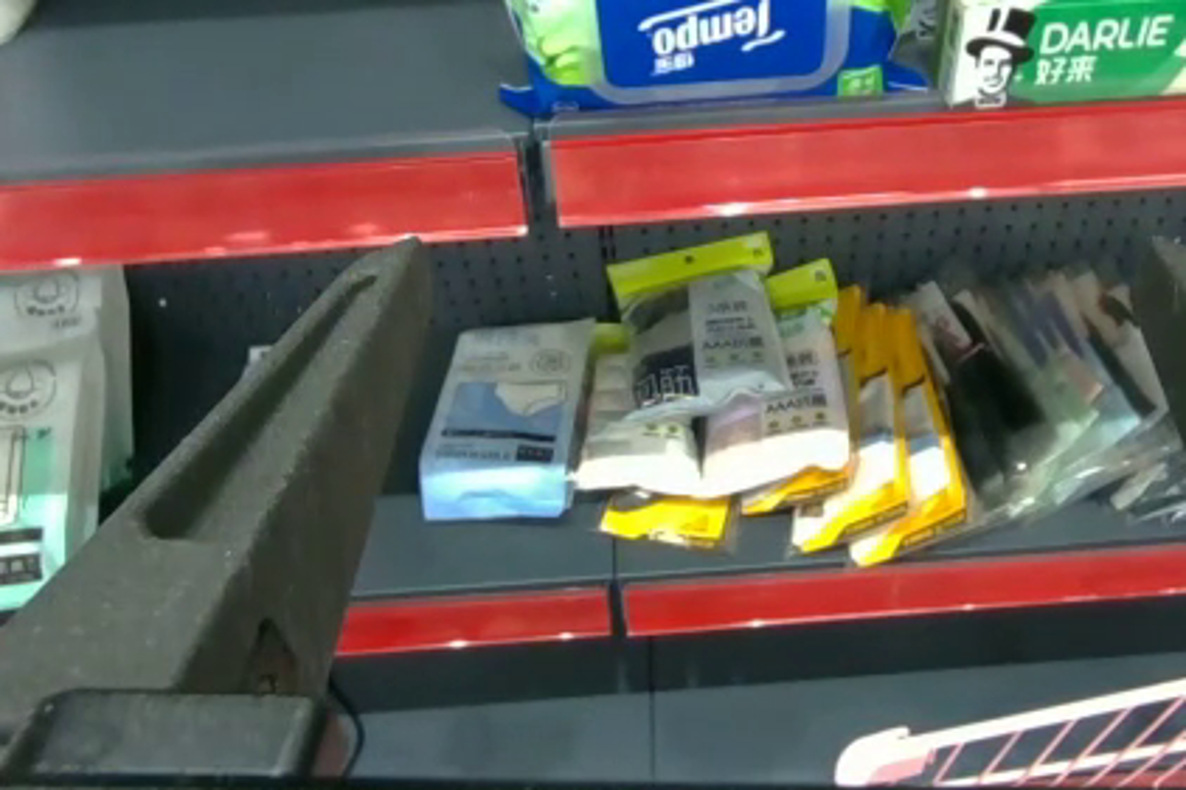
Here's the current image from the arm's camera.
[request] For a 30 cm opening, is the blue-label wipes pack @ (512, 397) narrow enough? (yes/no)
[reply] yes
